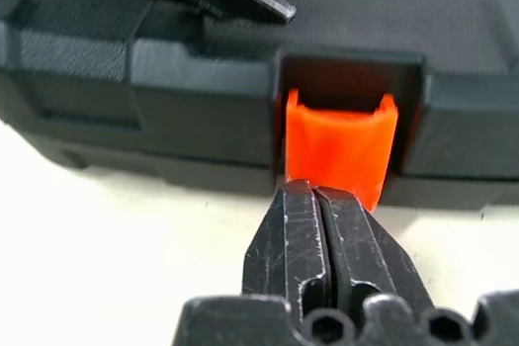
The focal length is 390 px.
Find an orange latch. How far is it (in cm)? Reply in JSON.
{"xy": [338, 150], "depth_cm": 9.2}
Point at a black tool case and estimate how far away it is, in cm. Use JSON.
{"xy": [482, 40], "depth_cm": 10.3}
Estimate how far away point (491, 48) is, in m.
0.101
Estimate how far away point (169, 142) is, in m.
0.120
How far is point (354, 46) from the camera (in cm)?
10.1
